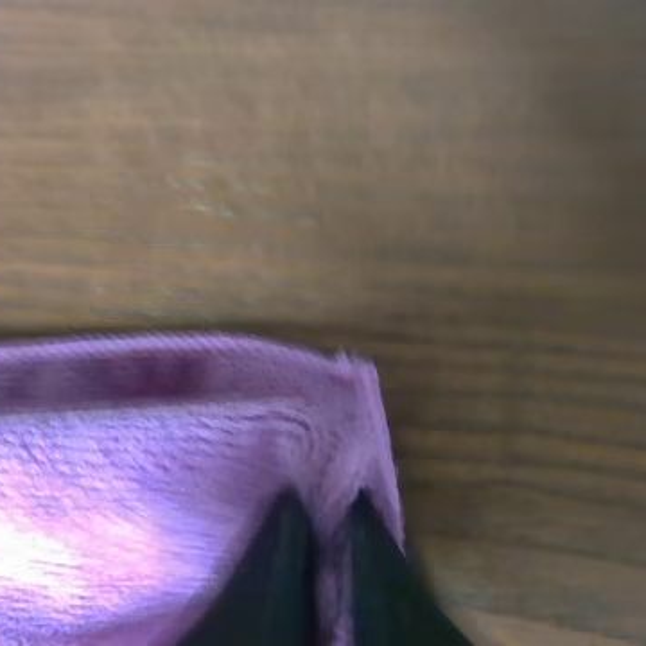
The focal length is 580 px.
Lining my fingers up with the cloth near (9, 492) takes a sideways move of 7 centimeters left.
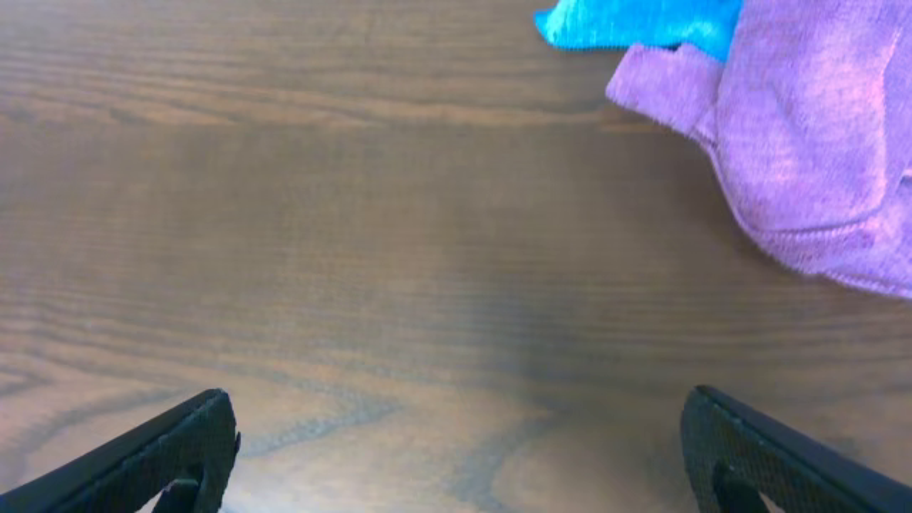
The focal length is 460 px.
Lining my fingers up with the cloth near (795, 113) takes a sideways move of 16 centimeters right.
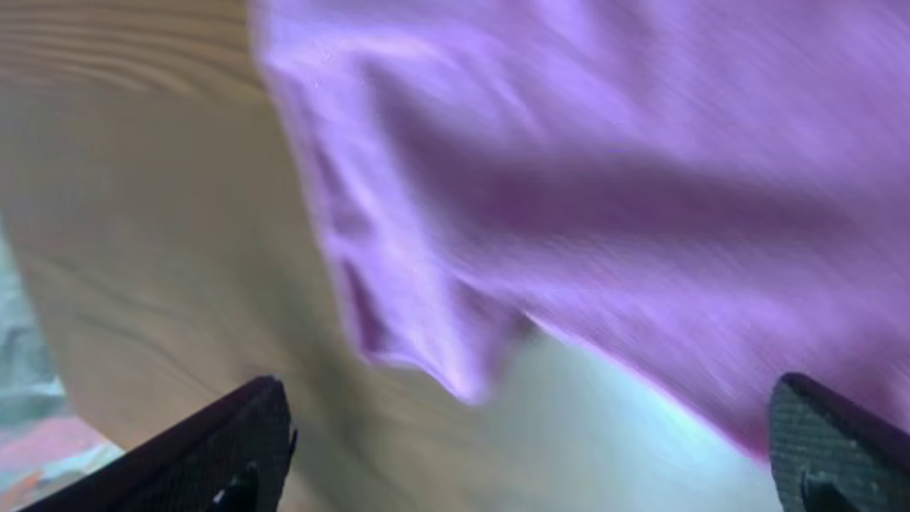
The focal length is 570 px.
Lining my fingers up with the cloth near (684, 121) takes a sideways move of 5 centimeters right.
